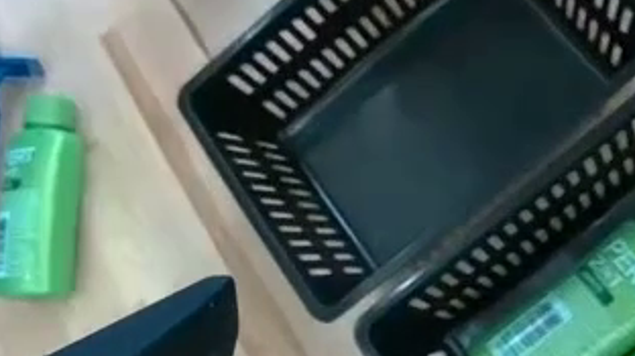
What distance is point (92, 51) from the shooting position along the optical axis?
0.367m

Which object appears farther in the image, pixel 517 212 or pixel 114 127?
pixel 114 127

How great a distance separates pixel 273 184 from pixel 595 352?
137 millimetres

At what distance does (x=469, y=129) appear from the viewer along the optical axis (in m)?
0.273

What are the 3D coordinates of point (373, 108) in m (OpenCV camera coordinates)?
(0.025, -0.030, 0.293)

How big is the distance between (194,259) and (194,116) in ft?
0.262

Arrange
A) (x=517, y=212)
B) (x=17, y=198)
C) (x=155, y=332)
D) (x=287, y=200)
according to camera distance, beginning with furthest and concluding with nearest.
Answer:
1. (x=17, y=198)
2. (x=287, y=200)
3. (x=517, y=212)
4. (x=155, y=332)

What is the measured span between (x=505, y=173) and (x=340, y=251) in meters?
0.074

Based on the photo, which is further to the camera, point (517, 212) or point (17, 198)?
point (17, 198)

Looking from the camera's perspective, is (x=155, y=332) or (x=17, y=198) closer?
(x=155, y=332)

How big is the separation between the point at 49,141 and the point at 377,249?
16.5cm

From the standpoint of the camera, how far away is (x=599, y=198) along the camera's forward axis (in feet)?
0.763

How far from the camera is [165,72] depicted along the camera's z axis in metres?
0.346

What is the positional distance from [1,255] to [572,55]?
0.268 meters

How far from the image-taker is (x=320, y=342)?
28.3 centimetres

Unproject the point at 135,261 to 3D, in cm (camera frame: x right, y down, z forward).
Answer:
(-8.4, 4.0, 32.9)

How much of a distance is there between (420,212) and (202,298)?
185mm

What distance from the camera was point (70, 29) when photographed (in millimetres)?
376

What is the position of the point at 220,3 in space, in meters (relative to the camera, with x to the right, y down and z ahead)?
(-0.046, -0.086, 0.341)

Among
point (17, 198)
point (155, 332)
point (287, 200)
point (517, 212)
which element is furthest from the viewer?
point (17, 198)

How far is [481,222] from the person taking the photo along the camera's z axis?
0.697 feet

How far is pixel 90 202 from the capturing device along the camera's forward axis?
347 millimetres

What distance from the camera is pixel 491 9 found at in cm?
28.0
